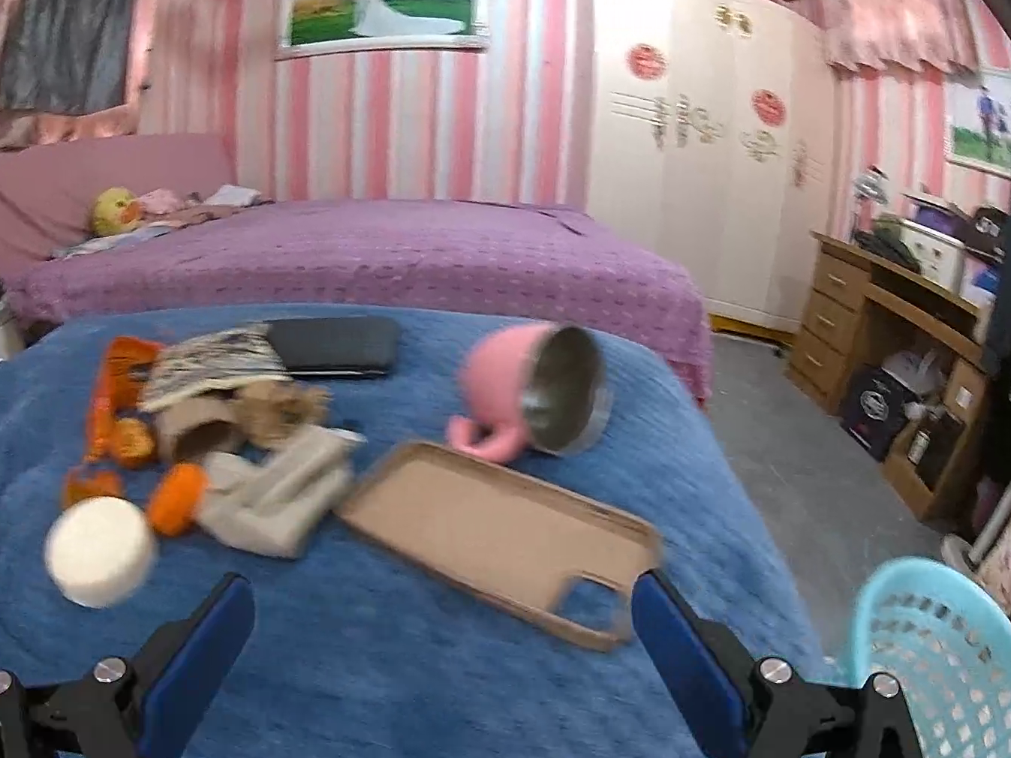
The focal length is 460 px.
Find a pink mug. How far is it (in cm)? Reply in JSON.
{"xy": [545, 414], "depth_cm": 30.7}
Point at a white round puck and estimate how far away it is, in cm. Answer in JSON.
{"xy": [99, 553], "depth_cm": 16.9}
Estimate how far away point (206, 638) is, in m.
0.078
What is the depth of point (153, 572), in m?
0.184
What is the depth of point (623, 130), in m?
1.769
